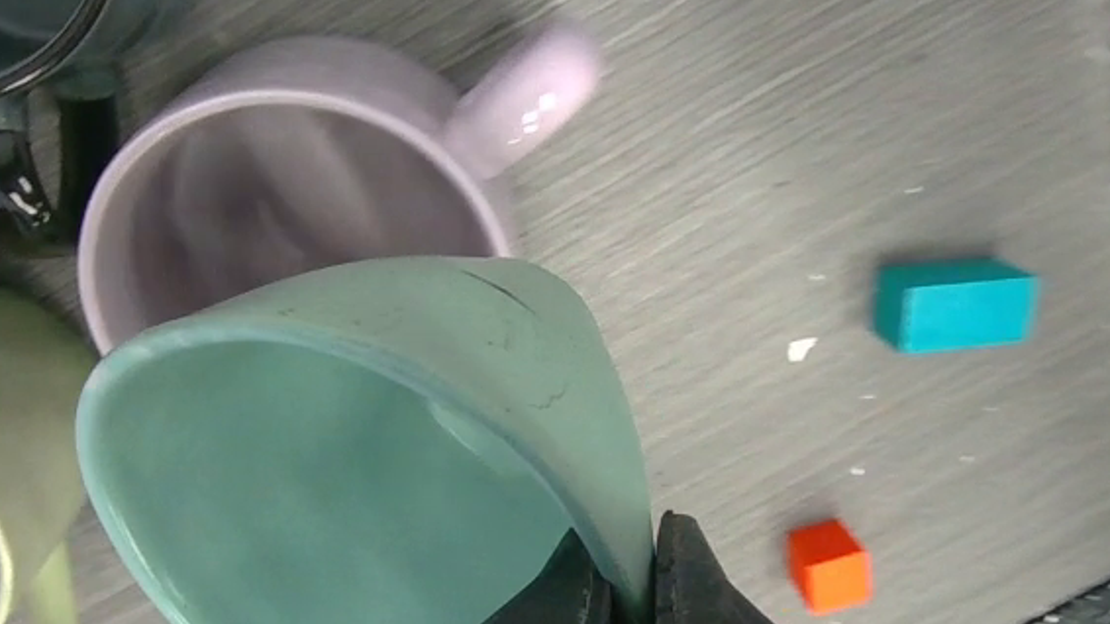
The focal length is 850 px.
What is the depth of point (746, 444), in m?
0.33
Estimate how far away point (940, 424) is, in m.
0.34
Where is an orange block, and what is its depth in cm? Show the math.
Pixel: (828, 564)
Edge pixels: (819, 520), (841, 612)
Apparent size = √((841 − 819)² + (612 − 520)²) = 95 px
True size ≈ 3.8 cm
Distance = focal length × true size / apparent size = 850 × 3.8 / 95 = 34.0 cm
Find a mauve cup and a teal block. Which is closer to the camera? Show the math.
Mauve cup: at (263, 193), depth ≈ 25.2 cm
Teal block: at (956, 305), depth ≈ 29.2 cm
Comparison: 25.2 < 29.2
Closer: mauve cup
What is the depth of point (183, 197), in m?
0.25
